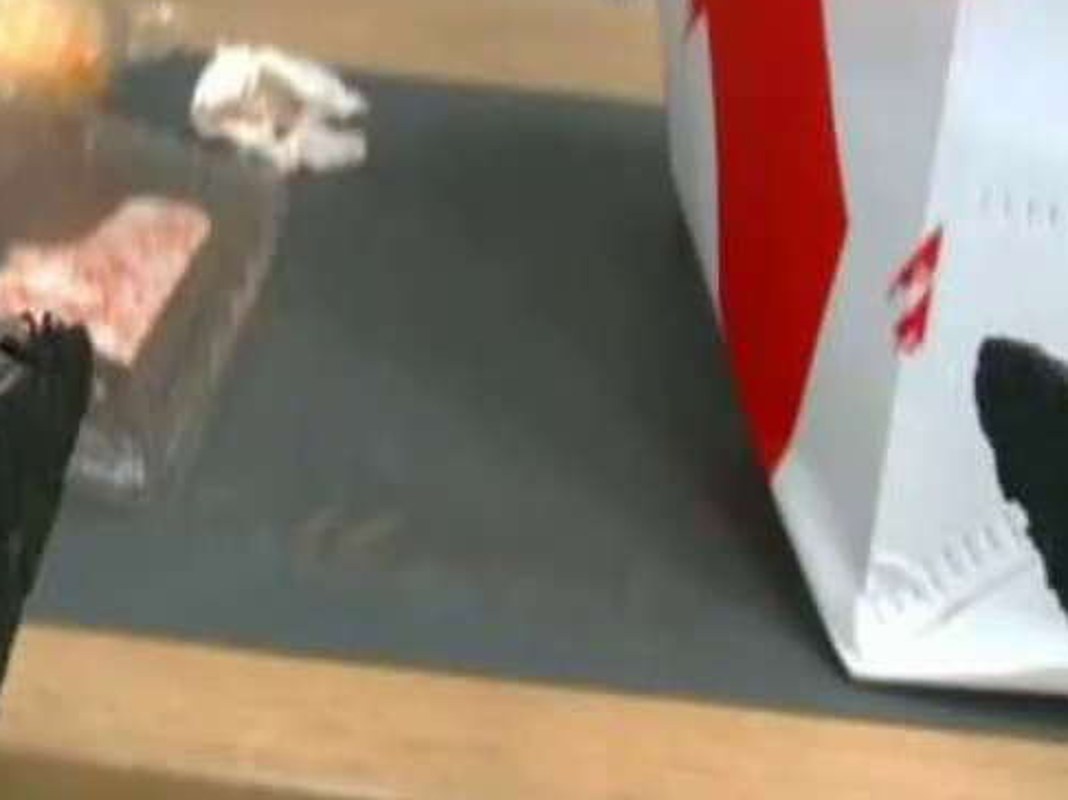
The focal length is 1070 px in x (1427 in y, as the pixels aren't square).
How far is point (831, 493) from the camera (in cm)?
27.2
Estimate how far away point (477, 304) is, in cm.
41.0
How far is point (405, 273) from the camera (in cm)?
42.4
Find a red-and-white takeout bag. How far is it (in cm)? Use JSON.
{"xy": [1066, 80], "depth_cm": 22.9}
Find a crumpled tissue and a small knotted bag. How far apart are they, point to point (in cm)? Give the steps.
Crumpled tissue: pixel (275, 106), depth ~ 52.4 cm
Small knotted bag: pixel (29, 29), depth ~ 49.8 cm
Offset in the image plane ~ 11.3 cm
Depth offset = 52.4 - 49.8 = 2.6 cm
Straight-line distance = sqrt(offset in the image plane**2 + depth offset**2) = sqrt(11.3**2 + 2.6**2) = 11.6 cm
